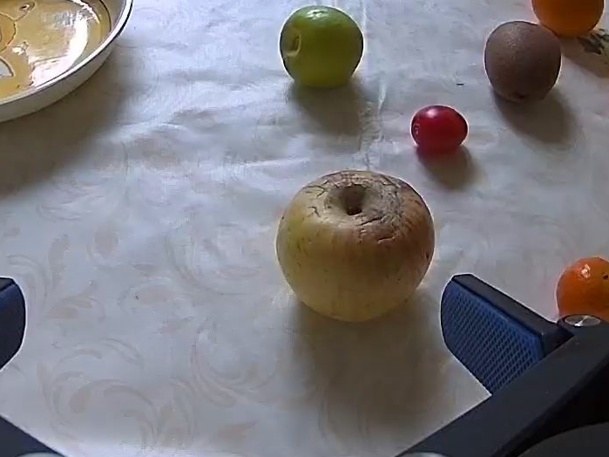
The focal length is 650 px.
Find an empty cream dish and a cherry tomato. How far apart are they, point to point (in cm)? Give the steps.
Empty cream dish: pixel (0, 44), depth ≈ 44.9 cm
Cherry tomato: pixel (439, 128), depth ≈ 35.9 cm
Gap across the image ≈ 29.3 cm
Depth gap = 44.9 - 35.9 = 9.0 cm
Total distance = √(gap across the image² + depth gap²) = √(29.3² + 9.0²) = 30.7 cm
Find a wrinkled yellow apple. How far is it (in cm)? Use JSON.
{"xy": [354, 244], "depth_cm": 26.3}
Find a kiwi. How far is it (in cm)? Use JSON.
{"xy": [521, 60], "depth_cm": 37.8}
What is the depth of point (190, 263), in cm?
32.5
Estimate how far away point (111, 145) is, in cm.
38.3
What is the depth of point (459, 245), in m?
0.325
